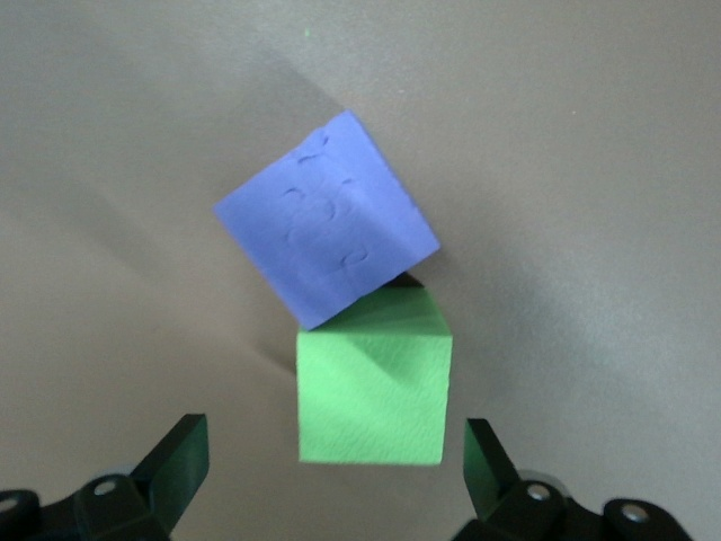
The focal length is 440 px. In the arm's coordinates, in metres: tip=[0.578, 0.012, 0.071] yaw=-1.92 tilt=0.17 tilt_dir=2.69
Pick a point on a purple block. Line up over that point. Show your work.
Purple block: at (327, 221)
Where the gripper would land: (339, 415)
Offset right in the picture ≈ -0.002 m
Offset up in the picture ≈ 0.080 m
Picture right, in the arm's axes = (cos(yaw), sin(yaw)) = (cos(-1.92), sin(-1.92)) = (-0.342, -0.940)
Picture up, in the arm's axes = (-sin(yaw), cos(yaw)) = (0.940, -0.342)
Move = offset right * picture right + offset up * picture up = -0.002 * (-0.342, -0.940) + 0.080 * (0.940, -0.342) = (0.076, -0.025) m
Goal = tip + move = (0.578, 0.012) + (0.076, -0.025) = (0.654, -0.013) m
Length of the move = sqrt(0.076^2 + (-0.025)^2) = 0.080 m
Lined up before the move (within 0.02 m)? 0.080 >= 0.02, so no
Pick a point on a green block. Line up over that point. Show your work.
Green block: at (374, 390)
Where the gripper would land: (339, 415)
Offset right in the picture ≈ 0.015 m
Offset up in the picture ≈ 0.012 m
Picture right, in the arm's axes = (cos(yaw), sin(yaw)) = (cos(-1.92), sin(-1.92)) = (-0.342, -0.940)
Picture up, in the arm's axes = (-sin(yaw), cos(yaw)) = (0.940, -0.342)
Move = offset right * picture right + offset up * picture up = 0.015 * (-0.342, -0.940) + 0.012 * (0.940, -0.342) = (0.006, -0.018) m
Goal = tip + move = (0.578, 0.012) + (0.006, -0.018) = (0.584, -0.006) m
Length of the move = sqrt(0.006^2 + (-0.018)^2) = 0.019 m
Lined up before the move (within 0.02 m)? 0.019 < 0.02, so yes
